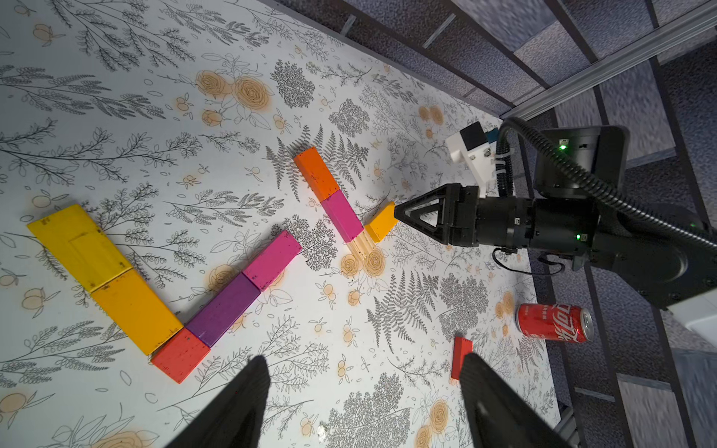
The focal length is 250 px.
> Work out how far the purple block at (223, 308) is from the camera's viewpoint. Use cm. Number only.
23.3
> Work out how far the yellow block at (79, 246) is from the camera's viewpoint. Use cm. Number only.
18.8
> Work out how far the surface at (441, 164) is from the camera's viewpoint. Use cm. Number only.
49.9
